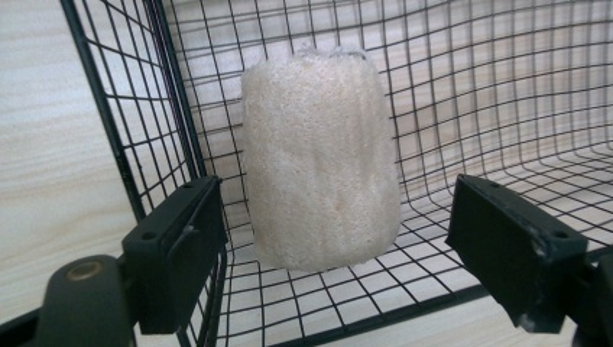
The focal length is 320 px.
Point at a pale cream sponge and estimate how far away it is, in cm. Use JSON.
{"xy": [321, 155], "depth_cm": 11.0}
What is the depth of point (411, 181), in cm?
18.7
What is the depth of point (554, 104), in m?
0.195
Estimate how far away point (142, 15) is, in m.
0.144
